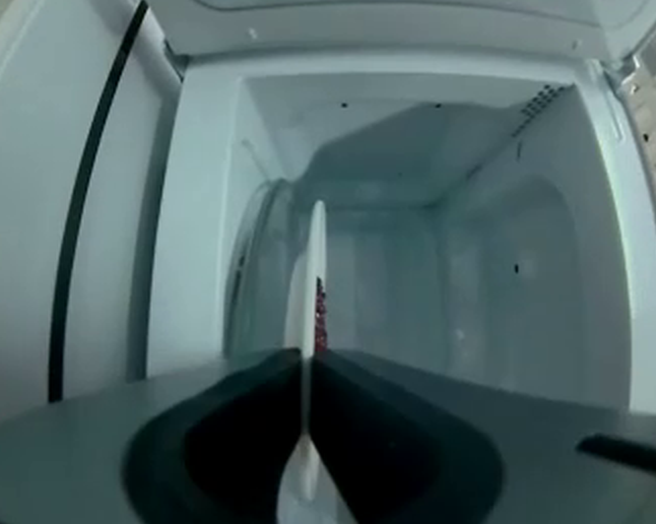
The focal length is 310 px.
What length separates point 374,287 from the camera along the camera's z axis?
321 millimetres

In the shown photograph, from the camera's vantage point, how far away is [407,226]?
32.1 cm

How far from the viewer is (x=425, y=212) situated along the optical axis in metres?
0.320

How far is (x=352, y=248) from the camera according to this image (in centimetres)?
32.1

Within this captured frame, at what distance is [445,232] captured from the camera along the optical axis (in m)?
0.312
